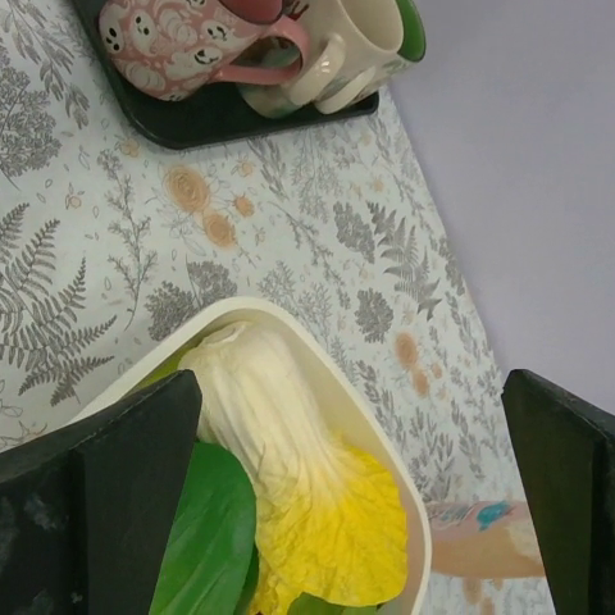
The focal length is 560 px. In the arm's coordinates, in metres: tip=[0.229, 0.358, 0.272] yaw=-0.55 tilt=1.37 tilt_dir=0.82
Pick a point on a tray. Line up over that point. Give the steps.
Tray: at (206, 121)
Going straight down, the gripper lands at: (33, 473)
Gap right in the image ≈ 0.068 m
Gap up in the image ≈ 0.294 m
Image right, in the arm's axes = (cos(yaw), sin(yaw)) = (cos(-0.55), sin(-0.55)) = (0.853, -0.523)
Image up, in the arm's axes = (-sin(yaw), cos(yaw)) = (0.523, 0.853)
Move = gap right × image right + gap up × image up = 0.068 × (0.853, -0.523) + 0.294 × (0.523, 0.853) = (0.212, 0.215) m
Target = tip + move = (0.229, 0.358) + (0.212, 0.215) = (0.441, 0.573) m
Length of the move = √(0.212² + 0.215²) = 0.302 m
Lined up to begin with (within 0.02 m)? 0.302 ≥ 0.02, so no
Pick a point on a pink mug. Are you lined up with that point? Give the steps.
Pink mug: at (173, 39)
Going straight down, the gripper lands at: (33, 473)
Gap right in the image ≈ 0.003 m
Gap up in the image ≈ 0.280 m
Image right, in the arm's axes = (cos(yaw), sin(yaw)) = (cos(-0.55), sin(-0.55)) = (0.853, -0.523)
Image up, in the arm's axes = (-sin(yaw), cos(yaw)) = (0.523, 0.853)
Move = gap right × image right + gap up × image up = 0.003 × (0.853, -0.523) + 0.280 × (0.523, 0.853) = (0.149, 0.237) m
Target = tip + move = (0.229, 0.358) + (0.149, 0.237) = (0.378, 0.595) m
Length of the move = √(0.149² + 0.237²) = 0.280 m
Lined up (within 0.02 m)? 0.280 ≥ 0.02, so no
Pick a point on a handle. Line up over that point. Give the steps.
Handle: at (342, 96)
Going straight down, the gripper lands at: (33, 473)
Gap right in the image ≈ 0.167 m
Gap up in the image ≈ 0.346 m
Image right, in the arm's axes = (cos(yaw), sin(yaw)) = (cos(-0.55), sin(-0.55)) = (0.853, -0.523)
Image up, in the arm's axes = (-sin(yaw), cos(yaw)) = (0.523, 0.853)
Move = gap right × image right + gap up × image up = 0.167 × (0.853, -0.523) + 0.346 × (0.523, 0.853) = (0.323, 0.208) m
Target = tip + move = (0.229, 0.358) + (0.323, 0.208) = (0.552, 0.566) m
Length of the move = √(0.323² + 0.208²) = 0.384 m
Lined up to begin with (within 0.02 m)? 0.384 ≥ 0.02, so no
